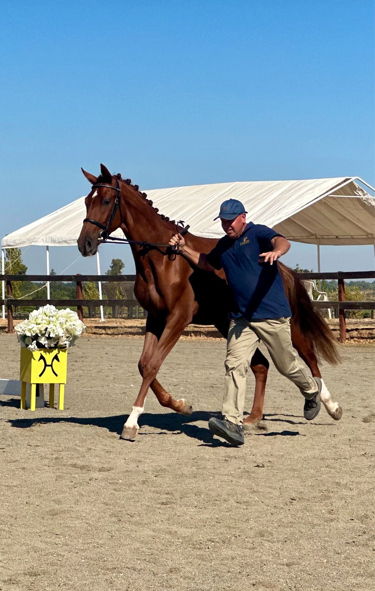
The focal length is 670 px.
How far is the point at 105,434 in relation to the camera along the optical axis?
5.88 m

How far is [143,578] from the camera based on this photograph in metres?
2.93

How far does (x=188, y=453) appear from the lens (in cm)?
528

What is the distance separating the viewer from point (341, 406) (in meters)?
7.34

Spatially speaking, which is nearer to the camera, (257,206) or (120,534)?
(120,534)

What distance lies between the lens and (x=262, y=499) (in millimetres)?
4117

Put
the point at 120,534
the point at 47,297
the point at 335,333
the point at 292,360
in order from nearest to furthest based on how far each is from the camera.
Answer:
the point at 120,534 → the point at 292,360 → the point at 335,333 → the point at 47,297

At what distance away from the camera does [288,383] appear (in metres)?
9.23

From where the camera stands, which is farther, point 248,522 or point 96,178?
point 96,178

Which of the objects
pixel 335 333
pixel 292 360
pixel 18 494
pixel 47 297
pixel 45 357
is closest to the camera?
pixel 18 494

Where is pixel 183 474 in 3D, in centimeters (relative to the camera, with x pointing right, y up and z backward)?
(-3, -125, -466)

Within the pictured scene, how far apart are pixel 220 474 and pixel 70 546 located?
1635mm

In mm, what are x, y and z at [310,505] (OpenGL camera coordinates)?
(741, -1265, -4016)

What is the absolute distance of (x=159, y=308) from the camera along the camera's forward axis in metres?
5.89

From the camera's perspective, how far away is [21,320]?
2134 cm

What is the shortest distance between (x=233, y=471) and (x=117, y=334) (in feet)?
40.8

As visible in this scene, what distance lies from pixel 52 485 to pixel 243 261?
223 centimetres

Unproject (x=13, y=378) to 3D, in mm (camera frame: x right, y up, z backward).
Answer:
(-2425, -1157, -9305)

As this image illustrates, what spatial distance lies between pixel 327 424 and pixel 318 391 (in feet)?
2.39

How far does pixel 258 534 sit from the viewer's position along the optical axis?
3508 mm

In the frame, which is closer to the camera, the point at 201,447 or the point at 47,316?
the point at 201,447

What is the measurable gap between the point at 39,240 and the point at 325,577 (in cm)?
1775

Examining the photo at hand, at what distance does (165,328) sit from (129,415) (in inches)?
53.3
